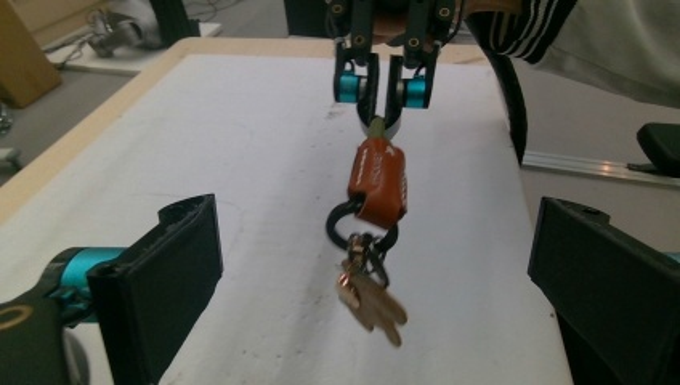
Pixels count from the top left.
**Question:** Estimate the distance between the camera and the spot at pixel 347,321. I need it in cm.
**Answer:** 26.0 cm.

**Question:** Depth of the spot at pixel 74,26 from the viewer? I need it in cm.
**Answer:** 248.0 cm.

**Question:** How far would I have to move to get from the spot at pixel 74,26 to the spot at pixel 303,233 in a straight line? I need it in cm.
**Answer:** 311.5 cm.

